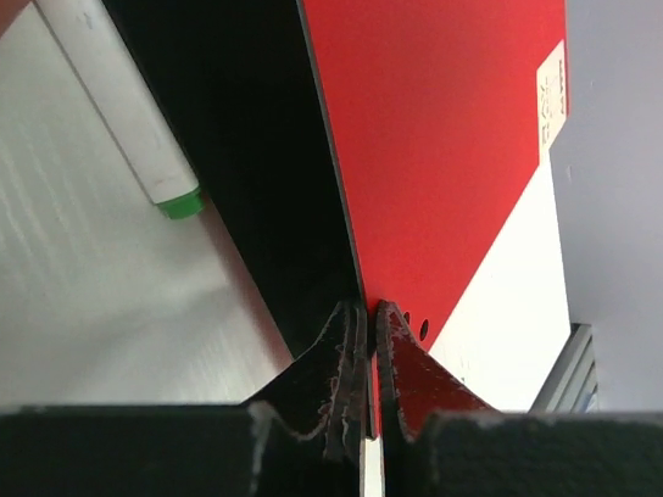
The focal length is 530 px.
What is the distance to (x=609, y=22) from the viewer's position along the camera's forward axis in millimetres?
408

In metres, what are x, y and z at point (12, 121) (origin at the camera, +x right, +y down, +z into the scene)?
(-0.066, -0.026, 0.115)

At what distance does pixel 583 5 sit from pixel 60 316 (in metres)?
0.45

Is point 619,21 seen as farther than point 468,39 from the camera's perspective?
Yes

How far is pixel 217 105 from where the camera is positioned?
137 millimetres

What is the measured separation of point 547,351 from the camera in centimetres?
39.5

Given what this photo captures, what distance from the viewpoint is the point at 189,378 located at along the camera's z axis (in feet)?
0.48

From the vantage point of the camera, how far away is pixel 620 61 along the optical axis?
413 mm

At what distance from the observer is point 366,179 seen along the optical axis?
0.426ft

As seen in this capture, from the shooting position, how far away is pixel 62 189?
4.83 inches

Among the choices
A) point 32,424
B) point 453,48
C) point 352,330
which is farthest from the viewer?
point 453,48

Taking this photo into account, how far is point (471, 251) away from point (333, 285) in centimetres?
7.3

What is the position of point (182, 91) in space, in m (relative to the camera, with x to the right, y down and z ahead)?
(-0.037, -0.039, 0.137)

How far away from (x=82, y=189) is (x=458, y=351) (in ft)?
0.68

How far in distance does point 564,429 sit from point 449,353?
0.24 m

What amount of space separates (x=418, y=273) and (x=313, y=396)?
0.09 m

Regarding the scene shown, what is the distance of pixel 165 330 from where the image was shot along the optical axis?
14.2 cm

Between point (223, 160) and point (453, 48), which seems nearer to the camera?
point (223, 160)

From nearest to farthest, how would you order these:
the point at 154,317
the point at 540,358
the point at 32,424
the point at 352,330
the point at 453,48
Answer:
1. the point at 32,424
2. the point at 352,330
3. the point at 154,317
4. the point at 453,48
5. the point at 540,358

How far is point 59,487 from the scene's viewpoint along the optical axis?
0.03m

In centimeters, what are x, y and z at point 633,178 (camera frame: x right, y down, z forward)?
(26.5, -6.2, 44.2)

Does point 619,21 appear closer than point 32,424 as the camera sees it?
No

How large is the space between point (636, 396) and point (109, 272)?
554 mm
